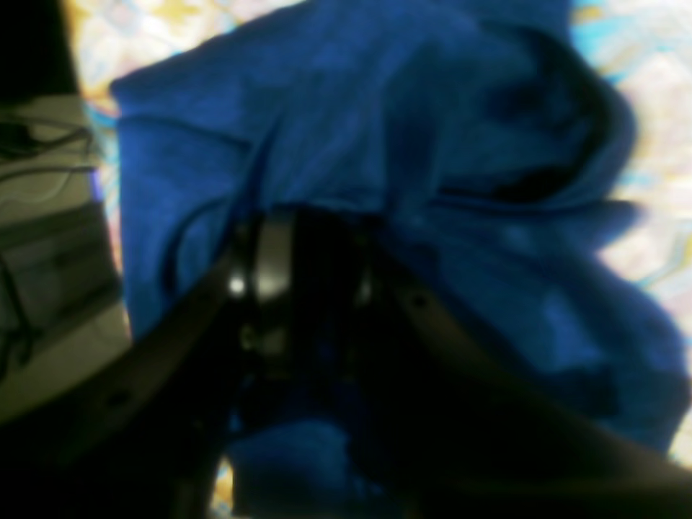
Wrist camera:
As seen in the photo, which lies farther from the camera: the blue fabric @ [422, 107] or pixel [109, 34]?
pixel [109, 34]
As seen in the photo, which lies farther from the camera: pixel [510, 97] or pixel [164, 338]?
pixel [510, 97]
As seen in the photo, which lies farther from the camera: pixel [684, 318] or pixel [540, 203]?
pixel [684, 318]
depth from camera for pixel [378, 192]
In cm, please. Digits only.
12.8
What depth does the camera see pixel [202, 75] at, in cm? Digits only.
12.2
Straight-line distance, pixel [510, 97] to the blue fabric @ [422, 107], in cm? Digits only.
2.7
